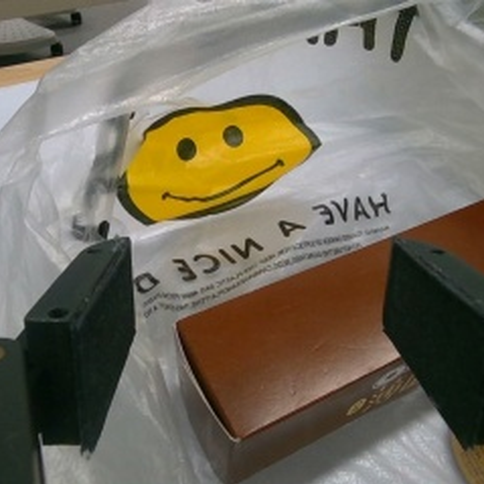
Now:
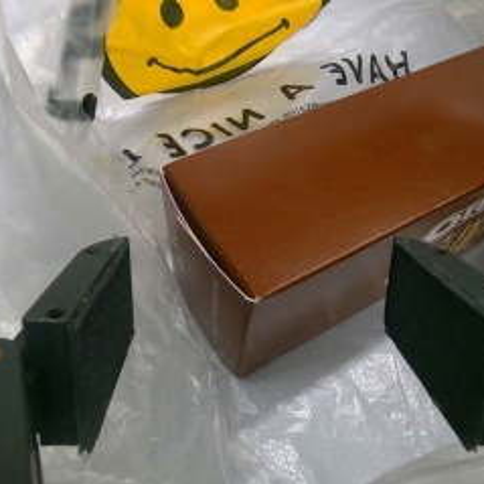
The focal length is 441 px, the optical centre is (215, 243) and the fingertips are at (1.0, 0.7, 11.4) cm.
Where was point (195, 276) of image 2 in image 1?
[195, 401]
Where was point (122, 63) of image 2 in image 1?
[140, 197]
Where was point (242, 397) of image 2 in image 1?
out of view
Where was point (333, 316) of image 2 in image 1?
[309, 437]
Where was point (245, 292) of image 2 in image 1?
[230, 433]
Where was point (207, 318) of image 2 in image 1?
[202, 437]
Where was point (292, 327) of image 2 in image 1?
[270, 451]
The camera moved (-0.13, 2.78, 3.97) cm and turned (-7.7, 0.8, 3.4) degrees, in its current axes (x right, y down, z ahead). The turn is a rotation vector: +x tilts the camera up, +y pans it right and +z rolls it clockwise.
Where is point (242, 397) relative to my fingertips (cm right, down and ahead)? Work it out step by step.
Same point in image 1: out of view, so can't triangulate
Depth by eye ≈ 13.7 cm
Right of the camera = (x - centre x) × depth / focal length = (242 - 215) × 13.7 / 441 = 0.8 cm
Down from the camera = (y - centre y) × depth / focal length = (397 - 243) × 13.7 / 441 = 4.8 cm
From the fingertips = (right, down, depth) - fingertips = (0.8, 4.8, 13.7) - (1.0, 0.7, 11.4) = (-0.2, 4.1, 2.3) cm
If I closed now, would that point be between the fingertips? no
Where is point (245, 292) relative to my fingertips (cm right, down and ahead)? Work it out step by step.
Same point in image 1: (230, 433)
Lens distortion: small
Corrected for the turn = (230, 433) rotated by (7.7, -0.8, -3.4) degrees = (232, 365)
Shift in y = 365 - 292 = 73 px
Pixels from centre = 365 - 243 = 122 px
Depth = (focal length × move down - pixels from centre × move ahead) / shift = (441 × 2.78 - 122 × 3.97) / 73 = (1225.98 - 484.34) / 73 = 741.64 / 73 = 10.2 cm
Right of the camera = (x - centre x) × depth / focal length = (245 - 215) × 10.2 / 441 = 0.7 cm
Down from the camera = (y - centre y) × depth / focal length = (292 - 243) × 10.2 / 441 = 1.1 cm
From the fingertips = (right, down, depth) - fingertips = (0.7, 1.1, 10.2) - (1.0, 0.7, 11.4) = (-0.3, 0.4, -1.2) cm
If I closed now, would that point be between the fingertips? yes
